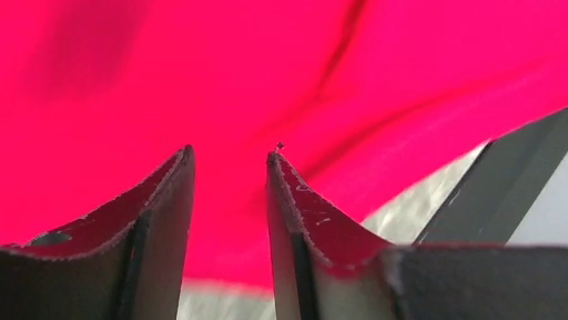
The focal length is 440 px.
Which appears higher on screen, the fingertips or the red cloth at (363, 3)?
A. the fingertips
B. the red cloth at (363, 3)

B

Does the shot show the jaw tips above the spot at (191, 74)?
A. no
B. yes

A

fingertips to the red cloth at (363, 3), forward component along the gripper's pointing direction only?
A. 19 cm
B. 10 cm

A

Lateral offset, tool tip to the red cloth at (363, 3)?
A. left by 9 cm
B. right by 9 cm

B

